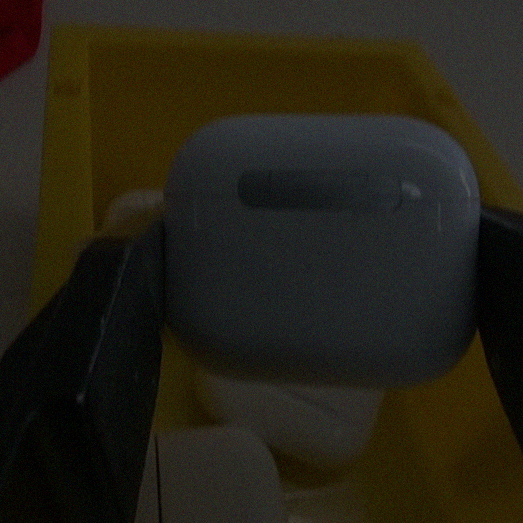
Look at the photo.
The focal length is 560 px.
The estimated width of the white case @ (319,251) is 1.9 in.
